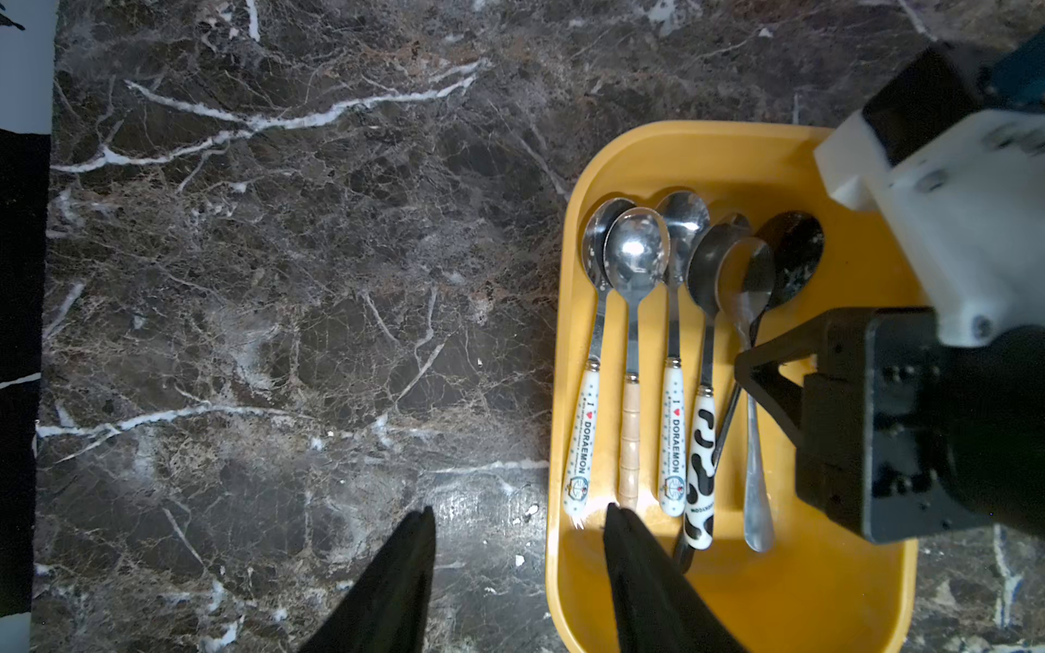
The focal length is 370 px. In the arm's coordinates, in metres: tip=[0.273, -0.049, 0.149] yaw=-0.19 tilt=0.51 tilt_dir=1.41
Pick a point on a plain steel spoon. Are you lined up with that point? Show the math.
Plain steel spoon: pixel (755, 480)
Going straight down, the gripper lands at: (517, 411)
Gap right in the image ≈ 0.147 m
Gap up in the image ≈ -0.039 m
Image right, in the arm's axes = (cos(yaw), sin(yaw)) = (cos(-0.19), sin(-0.19)) = (0.982, -0.189)
Image up, in the arm's axes = (-sin(yaw), cos(yaw)) = (0.189, 0.982)
Move = gap right × image right + gap up × image up = 0.147 × (0.982, -0.189) + (-0.039) × (0.189, 0.982) = (0.137, -0.066) m
Target = tip + move = (0.273, -0.049) + (0.137, -0.066) = (0.410, -0.115) m
Distance to move = √(0.137² + (-0.066)²) = 0.152 m
Lined up (within 0.02 m)? 0.152 ≥ 0.02, so no
